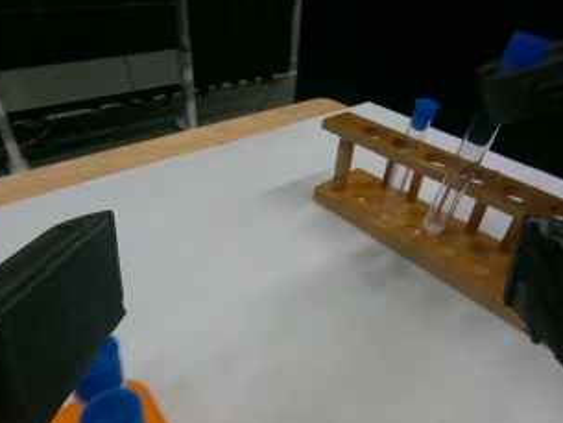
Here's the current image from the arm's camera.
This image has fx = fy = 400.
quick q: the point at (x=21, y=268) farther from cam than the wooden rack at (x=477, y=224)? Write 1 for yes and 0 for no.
0
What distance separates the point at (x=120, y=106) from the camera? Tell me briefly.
I'd say 214.7 cm.
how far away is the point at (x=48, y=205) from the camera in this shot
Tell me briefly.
Maybe 37.1 cm.
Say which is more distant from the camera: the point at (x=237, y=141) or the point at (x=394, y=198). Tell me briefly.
The point at (x=237, y=141) is farther.
